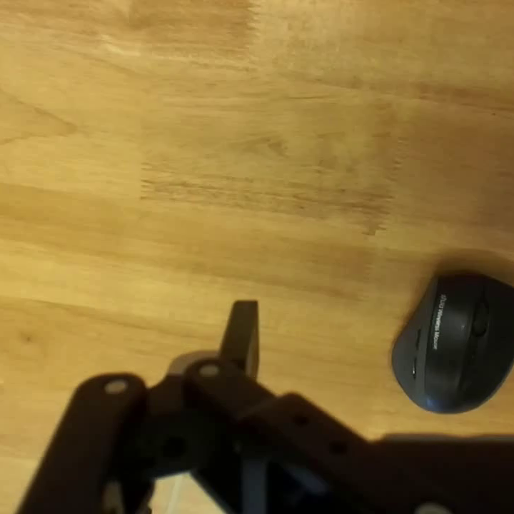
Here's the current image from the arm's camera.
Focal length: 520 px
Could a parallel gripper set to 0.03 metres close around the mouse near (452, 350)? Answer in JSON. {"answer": false}
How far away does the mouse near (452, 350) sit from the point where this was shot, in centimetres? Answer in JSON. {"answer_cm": 29.8}
